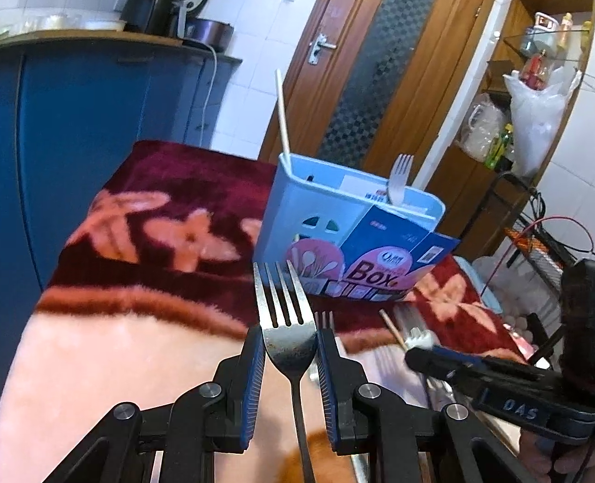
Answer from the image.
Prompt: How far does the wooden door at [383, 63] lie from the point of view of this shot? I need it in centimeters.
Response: 123.2 cm

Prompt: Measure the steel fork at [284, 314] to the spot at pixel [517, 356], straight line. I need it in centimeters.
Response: 40.0 cm

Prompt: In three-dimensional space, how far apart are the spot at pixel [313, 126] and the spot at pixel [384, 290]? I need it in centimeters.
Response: 133.5 cm

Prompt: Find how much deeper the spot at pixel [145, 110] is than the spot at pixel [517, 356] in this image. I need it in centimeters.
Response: 45.2 cm

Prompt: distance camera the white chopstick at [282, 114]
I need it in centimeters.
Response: 24.5 cm

